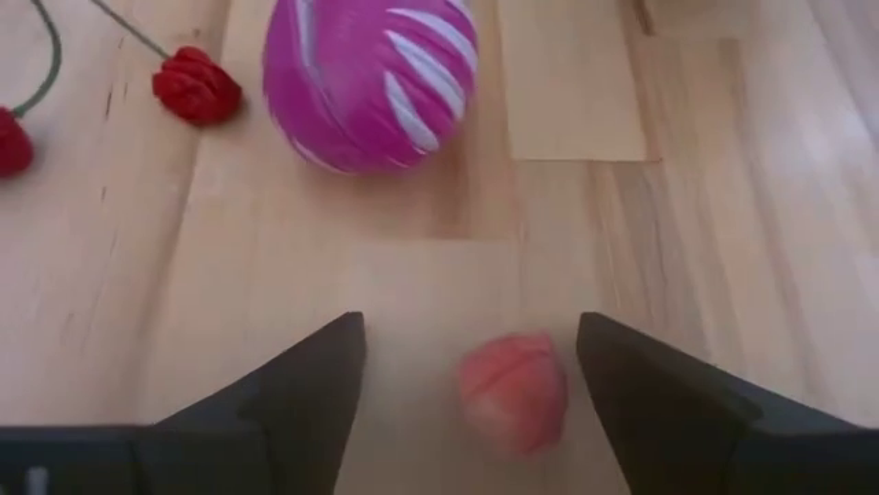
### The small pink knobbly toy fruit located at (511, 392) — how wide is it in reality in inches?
0.9

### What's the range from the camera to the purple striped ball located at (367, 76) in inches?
3.6

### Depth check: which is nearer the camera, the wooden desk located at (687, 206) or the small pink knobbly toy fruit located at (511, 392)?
small pink knobbly toy fruit

